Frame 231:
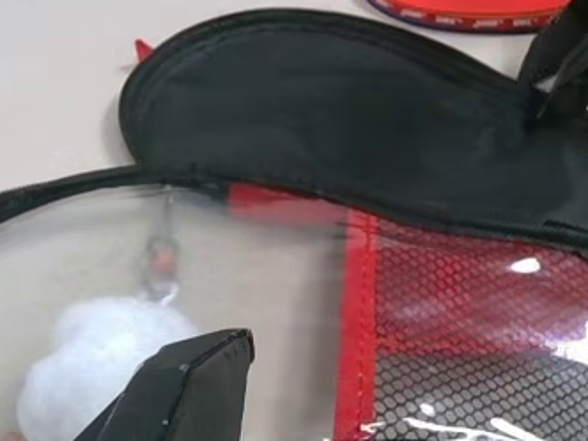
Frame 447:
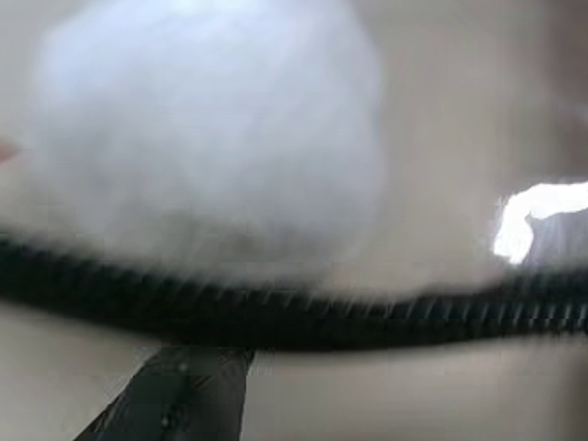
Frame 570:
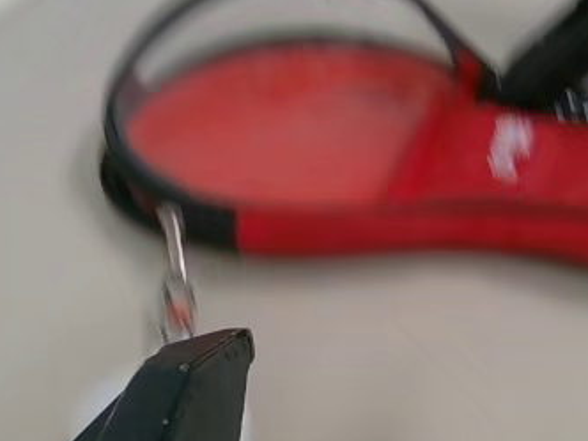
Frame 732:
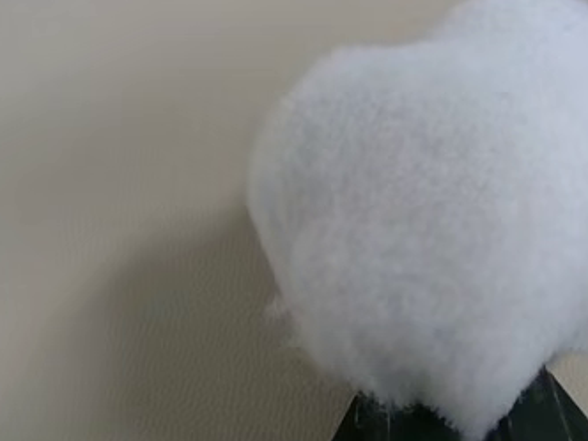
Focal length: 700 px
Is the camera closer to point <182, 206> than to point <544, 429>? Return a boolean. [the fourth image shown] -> false
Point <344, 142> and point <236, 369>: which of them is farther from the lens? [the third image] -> point <344, 142>
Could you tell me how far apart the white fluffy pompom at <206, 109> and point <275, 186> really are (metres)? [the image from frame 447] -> ~0.013 m
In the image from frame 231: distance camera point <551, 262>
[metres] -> ~0.254 m
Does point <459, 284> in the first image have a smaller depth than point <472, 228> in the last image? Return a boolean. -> false
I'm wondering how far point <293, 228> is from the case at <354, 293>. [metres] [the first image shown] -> ~0.064 m
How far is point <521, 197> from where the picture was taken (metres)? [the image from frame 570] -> ~0.268 m
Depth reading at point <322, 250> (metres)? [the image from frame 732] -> ~0.066 m
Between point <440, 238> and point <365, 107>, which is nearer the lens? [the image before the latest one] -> point <440, 238>
